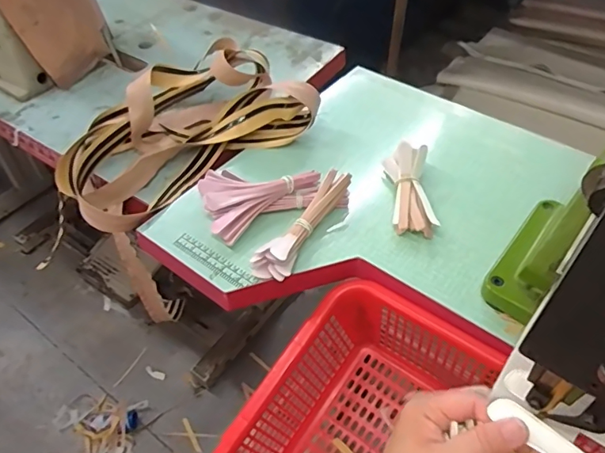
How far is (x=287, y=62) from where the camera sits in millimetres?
895

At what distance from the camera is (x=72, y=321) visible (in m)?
1.331

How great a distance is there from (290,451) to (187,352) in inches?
27.84

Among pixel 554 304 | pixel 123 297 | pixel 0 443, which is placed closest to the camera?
pixel 554 304

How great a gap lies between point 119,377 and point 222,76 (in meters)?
0.833

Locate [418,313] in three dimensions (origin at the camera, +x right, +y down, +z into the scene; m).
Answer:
(0.135, 0.101, 0.576)

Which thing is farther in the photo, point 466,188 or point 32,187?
point 32,187

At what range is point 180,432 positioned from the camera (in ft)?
3.788

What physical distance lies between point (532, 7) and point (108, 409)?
1.979m

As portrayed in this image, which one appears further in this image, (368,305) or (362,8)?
(362,8)

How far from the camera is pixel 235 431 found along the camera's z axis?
54.0 cm

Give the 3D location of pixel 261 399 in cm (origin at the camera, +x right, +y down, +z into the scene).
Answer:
(-4.6, 19.4, 55.5)

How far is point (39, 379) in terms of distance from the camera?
3.985 feet

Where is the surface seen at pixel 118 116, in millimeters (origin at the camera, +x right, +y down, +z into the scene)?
(-281, -167, 754)

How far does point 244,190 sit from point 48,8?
461 millimetres

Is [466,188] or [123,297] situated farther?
[123,297]

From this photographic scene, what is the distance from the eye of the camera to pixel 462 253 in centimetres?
59.5

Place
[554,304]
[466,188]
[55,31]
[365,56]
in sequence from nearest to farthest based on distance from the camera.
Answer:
[554,304], [466,188], [55,31], [365,56]

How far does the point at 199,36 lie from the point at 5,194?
1013 millimetres

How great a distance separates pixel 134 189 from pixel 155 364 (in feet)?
2.291

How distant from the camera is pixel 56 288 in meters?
1.379

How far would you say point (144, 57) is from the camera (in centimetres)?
94.7

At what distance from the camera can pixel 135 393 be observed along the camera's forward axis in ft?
3.903
